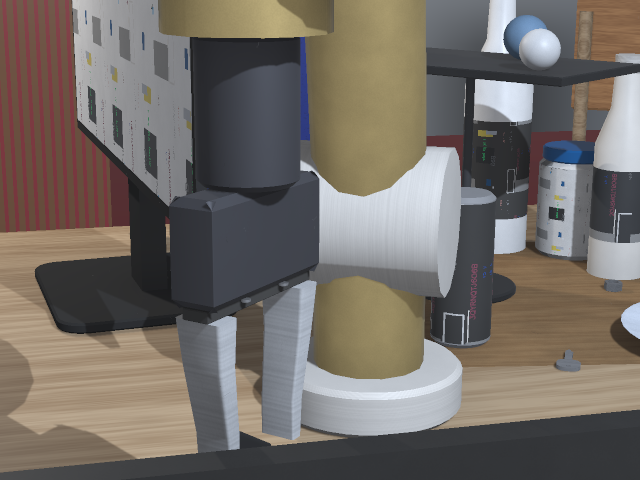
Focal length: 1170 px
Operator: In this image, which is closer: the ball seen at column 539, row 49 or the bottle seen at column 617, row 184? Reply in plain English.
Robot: Should be the ball.
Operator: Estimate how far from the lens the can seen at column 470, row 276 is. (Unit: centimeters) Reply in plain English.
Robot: It's about 100.1 cm away.
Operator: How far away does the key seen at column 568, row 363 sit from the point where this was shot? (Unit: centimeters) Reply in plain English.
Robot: Maybe 97.7 cm.
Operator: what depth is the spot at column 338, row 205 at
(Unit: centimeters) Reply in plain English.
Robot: I'd say 81.7 cm.
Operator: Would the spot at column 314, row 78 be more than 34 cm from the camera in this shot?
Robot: yep
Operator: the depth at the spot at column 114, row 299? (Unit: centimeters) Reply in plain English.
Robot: It's roughly 112.1 cm from the lens.
